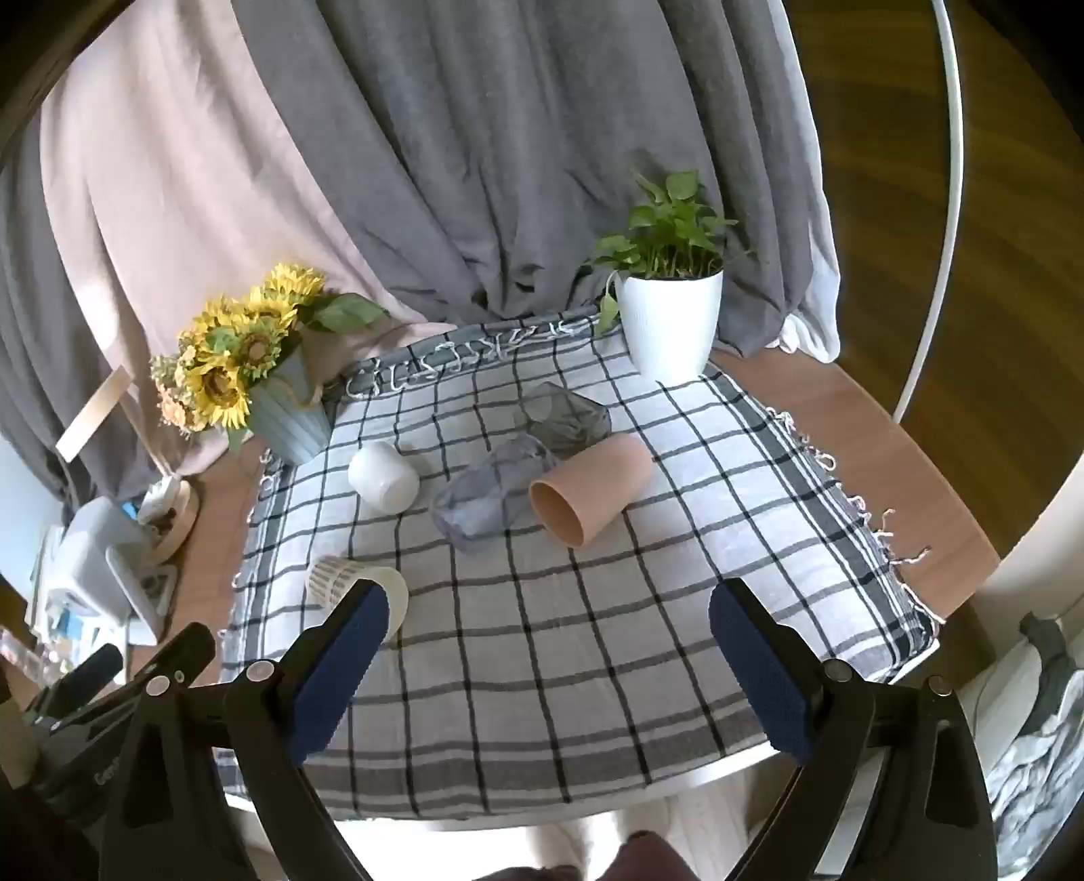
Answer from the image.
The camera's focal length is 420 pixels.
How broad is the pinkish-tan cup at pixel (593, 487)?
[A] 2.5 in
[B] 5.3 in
[A] 2.5 in

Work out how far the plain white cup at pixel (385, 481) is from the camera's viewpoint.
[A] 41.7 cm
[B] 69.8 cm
[A] 41.7 cm

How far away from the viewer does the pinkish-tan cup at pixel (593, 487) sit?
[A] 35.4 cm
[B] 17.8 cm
[A] 35.4 cm

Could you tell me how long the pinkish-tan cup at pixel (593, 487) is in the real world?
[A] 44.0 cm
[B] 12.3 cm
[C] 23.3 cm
[B] 12.3 cm

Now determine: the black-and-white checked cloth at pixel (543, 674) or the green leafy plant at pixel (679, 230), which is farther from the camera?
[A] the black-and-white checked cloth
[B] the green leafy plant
[B] the green leafy plant

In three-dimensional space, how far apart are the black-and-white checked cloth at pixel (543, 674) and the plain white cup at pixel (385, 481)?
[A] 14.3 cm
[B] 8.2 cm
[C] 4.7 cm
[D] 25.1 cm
[D] 25.1 cm

